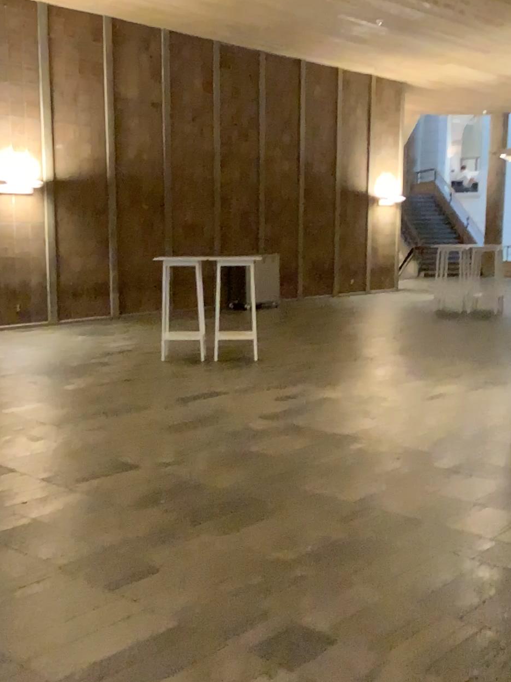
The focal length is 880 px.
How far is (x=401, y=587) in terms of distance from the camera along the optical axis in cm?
372

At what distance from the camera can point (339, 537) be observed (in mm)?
4288

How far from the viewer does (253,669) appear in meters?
3.04

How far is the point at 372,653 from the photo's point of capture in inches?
124

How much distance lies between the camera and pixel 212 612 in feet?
11.4

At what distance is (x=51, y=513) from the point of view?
4.55 meters

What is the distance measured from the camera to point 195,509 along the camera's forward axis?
4.64m

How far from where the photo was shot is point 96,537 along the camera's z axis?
423 centimetres
